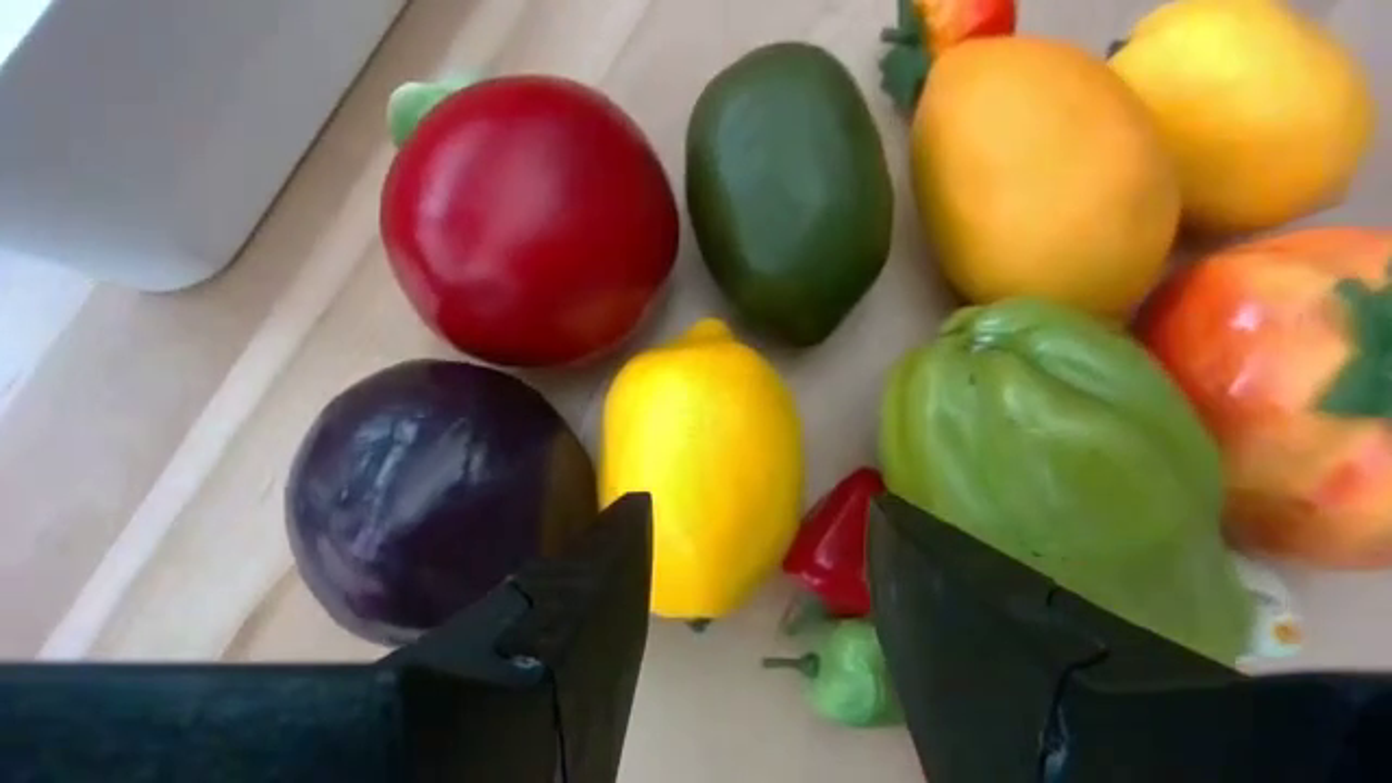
Of the green pepper and the yellow lemon, the camera is farther from the yellow lemon.
For the red apple, the width is 6 cm.
In this image, the depth of the red apple is roughly 15 cm.
